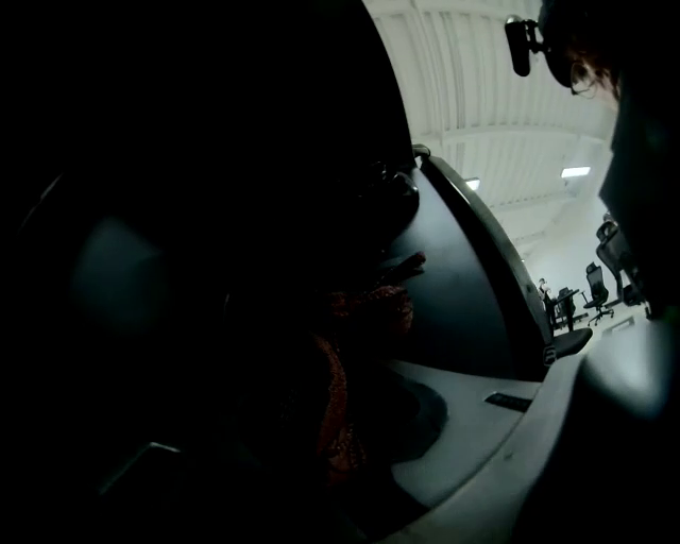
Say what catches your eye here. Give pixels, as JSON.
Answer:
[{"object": "red cloth", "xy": [338, 408]}]

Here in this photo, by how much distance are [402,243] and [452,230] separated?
0.181 ft

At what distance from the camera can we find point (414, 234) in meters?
0.147

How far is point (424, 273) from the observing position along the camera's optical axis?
5.11 inches

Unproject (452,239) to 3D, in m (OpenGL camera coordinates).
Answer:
(0.106, 0.029, -0.135)

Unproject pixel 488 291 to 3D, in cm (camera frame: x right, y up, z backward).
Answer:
(12.4, -1.9, -10.6)

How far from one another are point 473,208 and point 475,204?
0.012 meters

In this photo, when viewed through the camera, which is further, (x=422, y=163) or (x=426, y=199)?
(x=422, y=163)

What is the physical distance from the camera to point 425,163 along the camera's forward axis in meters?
0.208

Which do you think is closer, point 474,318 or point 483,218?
point 474,318

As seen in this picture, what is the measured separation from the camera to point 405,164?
0.179m

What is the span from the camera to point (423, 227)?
14.8cm

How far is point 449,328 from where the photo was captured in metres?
0.106

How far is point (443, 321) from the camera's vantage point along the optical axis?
0.359 feet

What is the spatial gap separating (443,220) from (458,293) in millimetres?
78

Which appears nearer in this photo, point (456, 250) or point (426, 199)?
point (456, 250)

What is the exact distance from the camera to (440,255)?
13.2 cm

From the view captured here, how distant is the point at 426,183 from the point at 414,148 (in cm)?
8.7
